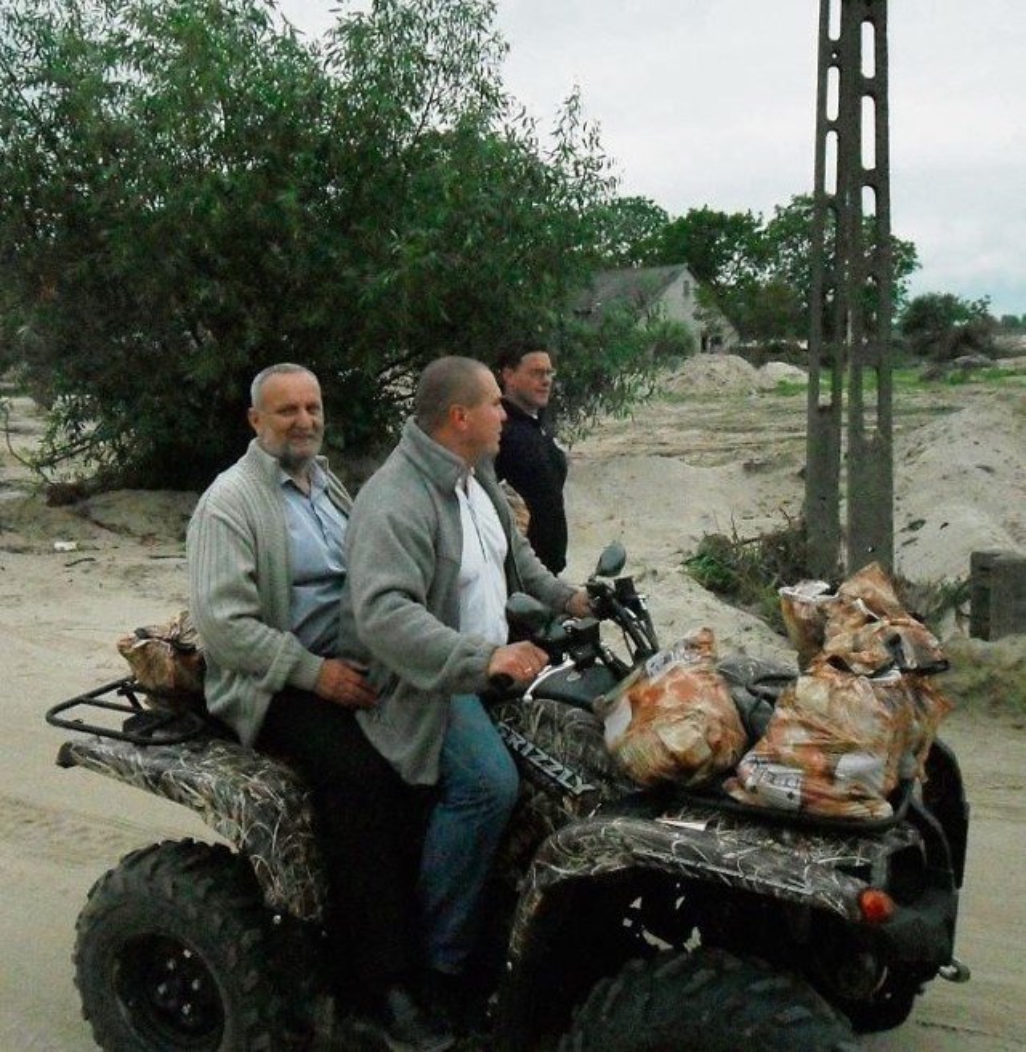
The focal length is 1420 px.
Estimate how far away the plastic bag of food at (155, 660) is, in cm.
377.5
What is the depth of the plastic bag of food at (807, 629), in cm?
336.3
